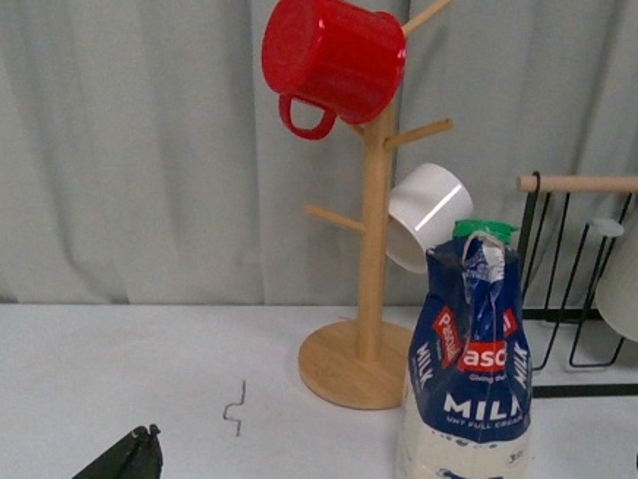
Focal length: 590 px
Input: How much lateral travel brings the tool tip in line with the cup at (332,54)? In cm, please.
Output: 1.0 centimeters left.
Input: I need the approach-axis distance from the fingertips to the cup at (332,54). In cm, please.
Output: 29.8 centimeters.
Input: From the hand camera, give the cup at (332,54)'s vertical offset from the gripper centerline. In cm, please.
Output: 2.7 centimeters up.
